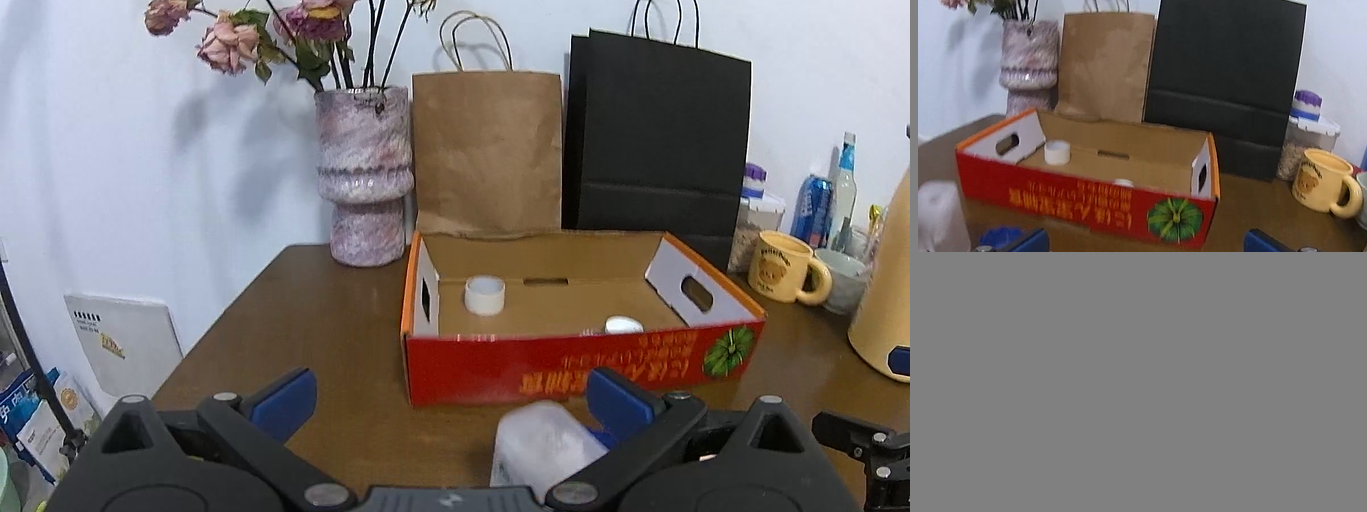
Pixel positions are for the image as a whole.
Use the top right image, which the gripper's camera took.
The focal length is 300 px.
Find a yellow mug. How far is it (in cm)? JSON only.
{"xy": [1326, 182], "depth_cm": 41.2}
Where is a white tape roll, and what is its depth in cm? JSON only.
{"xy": [1057, 150], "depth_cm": 47.2}
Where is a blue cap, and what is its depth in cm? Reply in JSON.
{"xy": [1001, 236], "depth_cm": 27.0}
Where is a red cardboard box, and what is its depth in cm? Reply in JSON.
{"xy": [1086, 204], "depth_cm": 32.0}
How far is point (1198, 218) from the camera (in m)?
0.305
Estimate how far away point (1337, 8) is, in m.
0.469
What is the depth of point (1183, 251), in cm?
32.1
